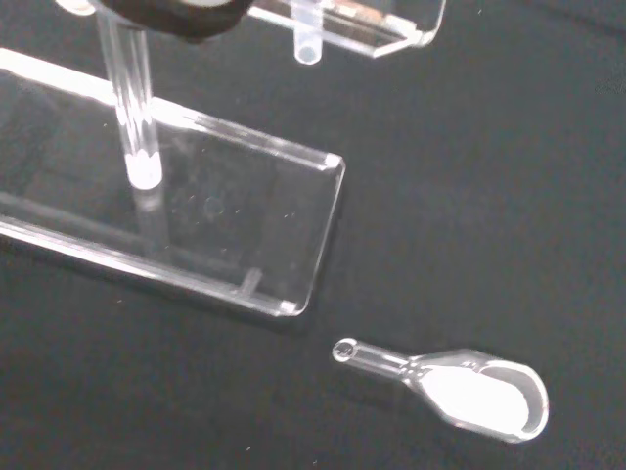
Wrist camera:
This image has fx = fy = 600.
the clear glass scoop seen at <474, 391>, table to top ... 0.8 inches
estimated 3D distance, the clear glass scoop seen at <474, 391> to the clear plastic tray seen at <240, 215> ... 5.8 inches
